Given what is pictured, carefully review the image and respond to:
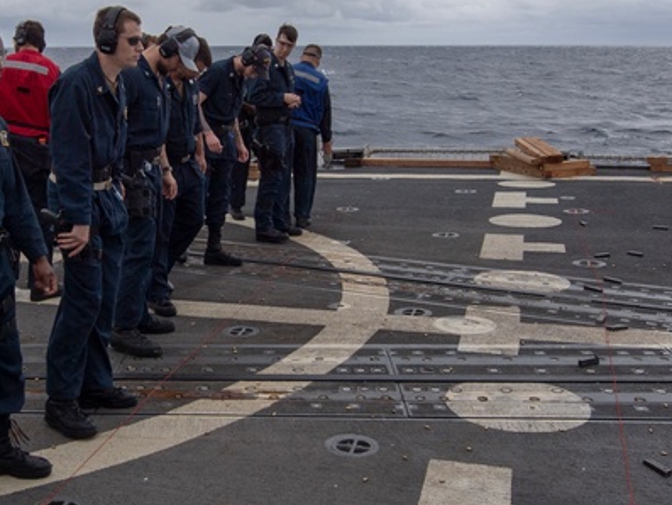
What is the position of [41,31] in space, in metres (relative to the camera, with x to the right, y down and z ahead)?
(-2.32, -1.75, 7.08)

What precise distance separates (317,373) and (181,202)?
2.01m

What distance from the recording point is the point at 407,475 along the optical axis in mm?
4318

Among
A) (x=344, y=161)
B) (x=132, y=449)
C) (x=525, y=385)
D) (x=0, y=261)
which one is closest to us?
(x=0, y=261)

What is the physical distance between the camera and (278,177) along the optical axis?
31.2 ft

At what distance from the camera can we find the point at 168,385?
5588mm

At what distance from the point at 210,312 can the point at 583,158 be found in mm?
9164

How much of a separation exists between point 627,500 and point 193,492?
1.98 meters

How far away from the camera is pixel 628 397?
5.30 metres

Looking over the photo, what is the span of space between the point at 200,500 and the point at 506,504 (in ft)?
4.52

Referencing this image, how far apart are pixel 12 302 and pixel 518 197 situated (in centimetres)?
902

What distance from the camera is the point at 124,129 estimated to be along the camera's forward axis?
16.5 ft

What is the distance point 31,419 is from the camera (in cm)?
511

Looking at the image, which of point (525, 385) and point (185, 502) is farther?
point (525, 385)

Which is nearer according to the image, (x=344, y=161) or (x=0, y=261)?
(x=0, y=261)

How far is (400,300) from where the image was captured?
24.1ft

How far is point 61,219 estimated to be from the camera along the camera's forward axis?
179 inches

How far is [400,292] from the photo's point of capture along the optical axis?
7.60 meters

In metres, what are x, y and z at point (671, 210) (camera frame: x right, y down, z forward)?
(4.15, -0.52, 11.02)

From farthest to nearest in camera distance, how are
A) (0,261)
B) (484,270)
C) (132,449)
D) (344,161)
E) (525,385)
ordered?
1. (344,161)
2. (484,270)
3. (525,385)
4. (132,449)
5. (0,261)

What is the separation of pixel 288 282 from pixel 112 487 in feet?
12.9

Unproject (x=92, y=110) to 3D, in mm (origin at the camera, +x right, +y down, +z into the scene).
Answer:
(-1285, -748, 4738)

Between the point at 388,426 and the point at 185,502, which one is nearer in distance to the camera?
the point at 185,502
